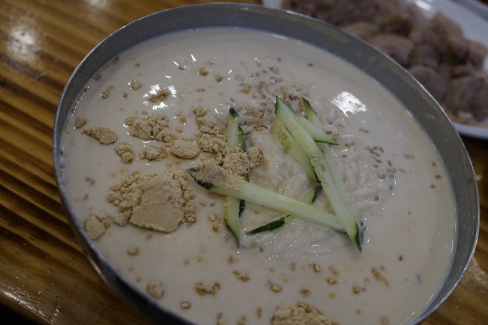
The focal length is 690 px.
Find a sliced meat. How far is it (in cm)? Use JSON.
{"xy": [394, 47], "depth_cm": 45.6}
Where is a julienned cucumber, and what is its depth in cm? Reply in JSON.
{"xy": [266, 199], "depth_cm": 30.4}
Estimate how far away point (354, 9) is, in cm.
48.0
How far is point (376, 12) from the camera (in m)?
0.48
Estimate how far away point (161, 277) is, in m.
0.29
